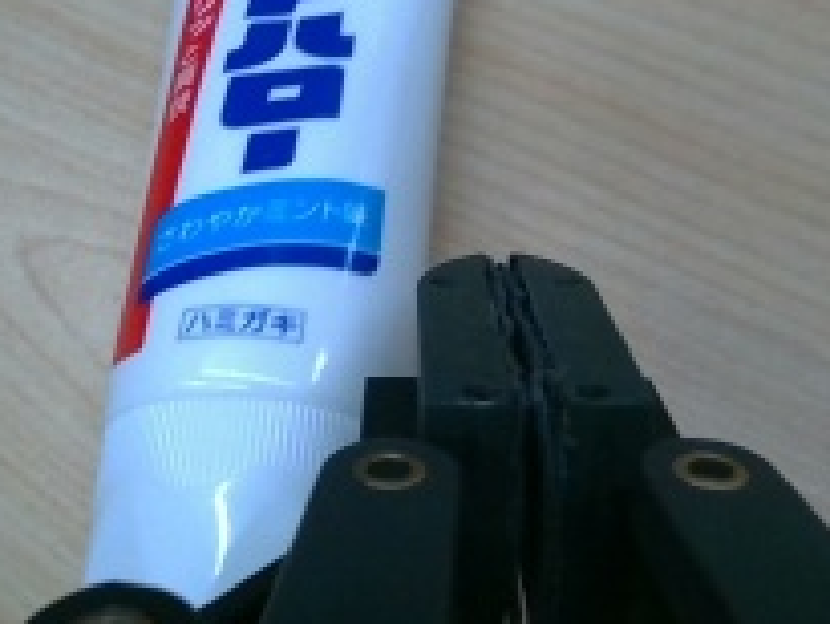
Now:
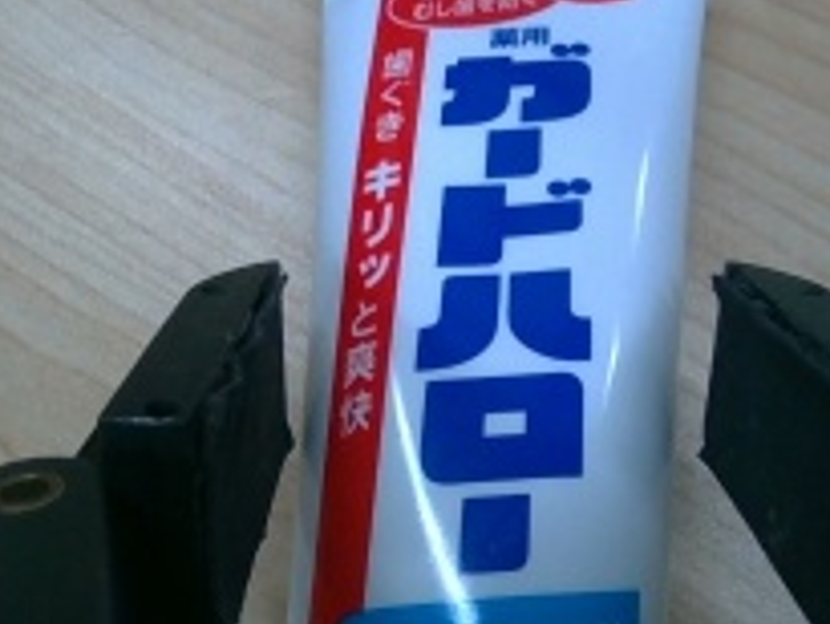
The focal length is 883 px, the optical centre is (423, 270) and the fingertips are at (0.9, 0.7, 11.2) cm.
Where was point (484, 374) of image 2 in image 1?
[273, 69]
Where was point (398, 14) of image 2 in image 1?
out of view
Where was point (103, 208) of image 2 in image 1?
[18, 67]
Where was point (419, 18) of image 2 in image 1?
out of view
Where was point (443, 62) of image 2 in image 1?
out of view
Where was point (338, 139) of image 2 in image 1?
out of view
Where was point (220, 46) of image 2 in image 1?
out of view
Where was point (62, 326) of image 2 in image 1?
out of view
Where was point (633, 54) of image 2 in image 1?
out of view
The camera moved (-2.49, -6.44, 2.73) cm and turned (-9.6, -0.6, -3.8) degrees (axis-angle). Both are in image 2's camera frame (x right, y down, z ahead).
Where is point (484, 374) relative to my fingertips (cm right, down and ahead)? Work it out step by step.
Match in image 1: (273, 69)
Lens distortion: small
Without the rotation = (273, 69) rotated by (9.6, 0.6, 3.8) degrees = (294, -104)
Parallax in y = -104 − 374 = -478 px
Pixels from centre = -104 − 270 = -374 px
Depth = (focal length × move down − pixels from centre × move ahead) / parallax = (883 × (-6.44) − (-374) × 2.73) / (-478) = (-5686.52 − (-1021.02)) / (-478) = -4665.5 / (-478) = 9.8 cm
Right of the camera = (x − centre x) × depth / focal length = (484 − 423) × 9.8 / 883 = 0.7 cm
Down from the camera = (y − centre y) × depth / focal length = (374 − 270) × 9.8 / 883 = 1.2 cm
Offset = (right, down, depth) − fingertips = (0.7, 1.2, 9.8) − (0.9, 0.7, 11.2) = (-0.2, 0.5, -1.4) cm
If I closed now, would that point be between the fingertips? yes
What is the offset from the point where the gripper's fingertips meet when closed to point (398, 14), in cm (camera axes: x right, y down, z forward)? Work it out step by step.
Match in image 1: out of view, so can't triangulate
Estimated depth ≈ 12.6 cm
Right of the camera = (x − centre x) × depth / focal length = (398 − 423) × 12.6 / 883 = -0.4 cm
Down from the camera = (y − centre y) × depth / focal length = (14 − 270) × 12.6 / 883 = -3.7 cm
Offset = (right, down, depth) − fingertips = (-0.4, -3.7, 12.6) − (0.9, 0.7, 11.2) = (-1.3, -4.4, 1.4) cm
If I closed now, would that point be between the fingertips? no
